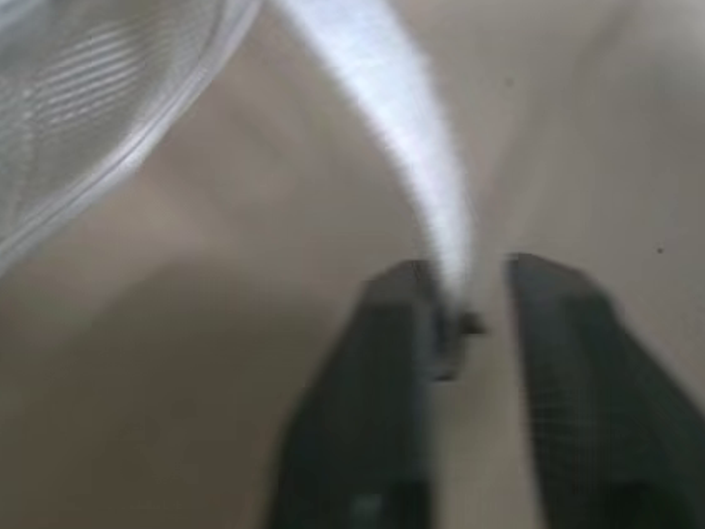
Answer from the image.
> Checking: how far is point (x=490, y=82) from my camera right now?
approximately 15.6 cm
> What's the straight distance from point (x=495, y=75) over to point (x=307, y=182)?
approximately 6.7 cm
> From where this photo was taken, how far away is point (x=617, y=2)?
approximately 20.6 cm
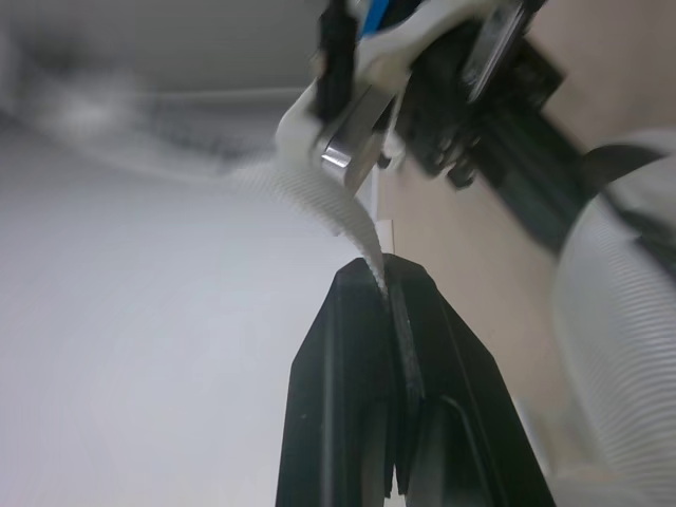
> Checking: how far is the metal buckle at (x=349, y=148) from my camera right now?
approximately 12.3 cm
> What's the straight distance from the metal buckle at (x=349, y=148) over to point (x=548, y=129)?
approximately 7.3 cm
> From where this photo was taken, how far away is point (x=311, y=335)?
approximately 6.6 cm
